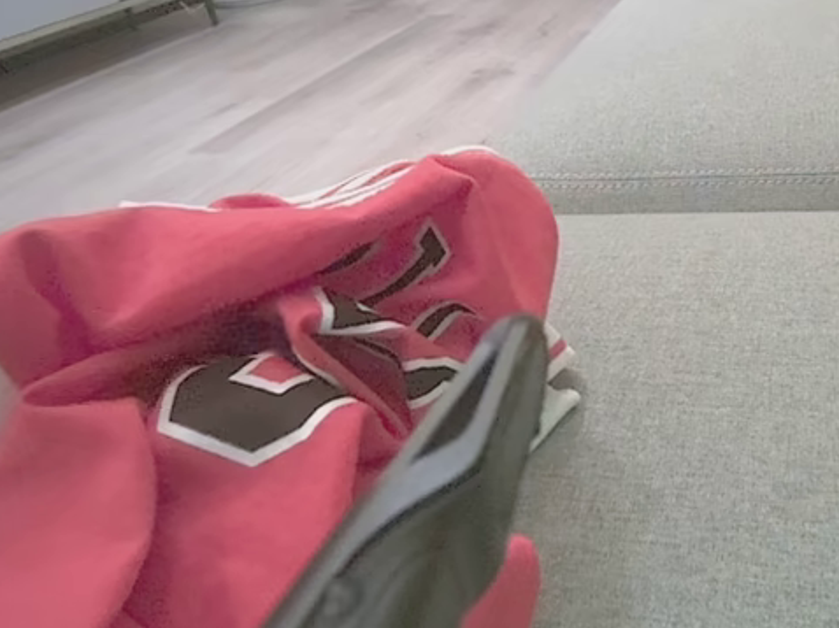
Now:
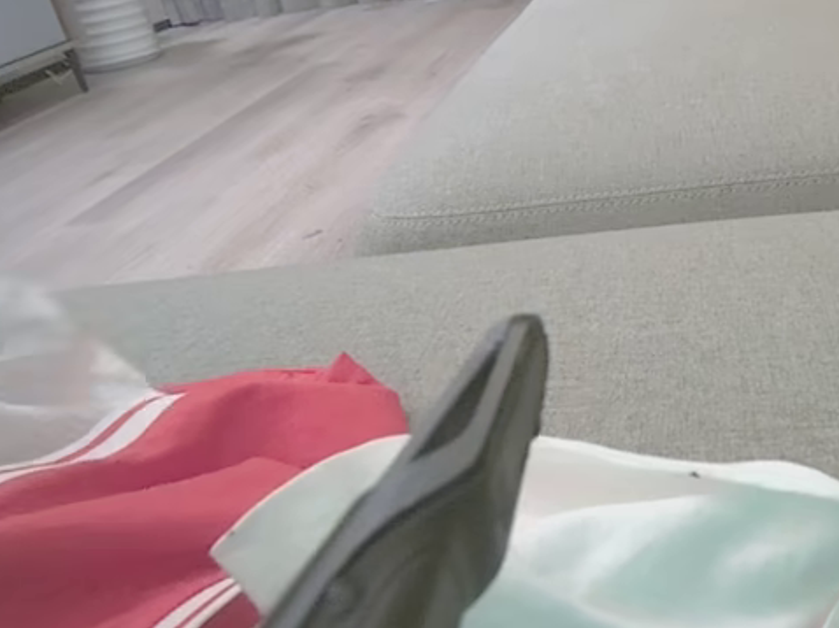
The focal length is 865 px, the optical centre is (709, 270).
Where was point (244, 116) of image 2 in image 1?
[361, 61]
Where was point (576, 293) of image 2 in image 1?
[711, 278]
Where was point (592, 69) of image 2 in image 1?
[721, 39]
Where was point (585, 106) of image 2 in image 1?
[713, 77]
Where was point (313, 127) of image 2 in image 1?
[426, 77]
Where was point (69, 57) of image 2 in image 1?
out of view
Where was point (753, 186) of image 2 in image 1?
out of view
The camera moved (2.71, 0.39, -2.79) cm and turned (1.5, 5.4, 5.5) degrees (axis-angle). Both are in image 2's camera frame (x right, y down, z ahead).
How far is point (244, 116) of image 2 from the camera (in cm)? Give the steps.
In image 1: (361, 61)
Lens distortion: small
Corrected for the turn = (361, 61) rotated by (-1.5, -5.4, -5.5) degrees = (246, 116)
Disparity in x = 246 - 244 = 2 px, too small to triangulate
Depth ≈ 223.1 cm
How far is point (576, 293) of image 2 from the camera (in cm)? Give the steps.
In image 1: (711, 278)
Lens distortion: small
Corrected for the turn = (711, 278) rotated by (-1.5, -5.4, -5.5) degrees = (631, 304)
Disparity in x = 631 - 576 = 55 px
Pixels from centre = 631 - 709 = -78 px
Depth = (focal length * move right - pixels from centre * move ahead) / disparity = (865 * 2.71 - (-78) * (-2.79)) / 55 = (2344.15 - 217.62) / 55 = 2126.53 / 55 = 38.7 cm
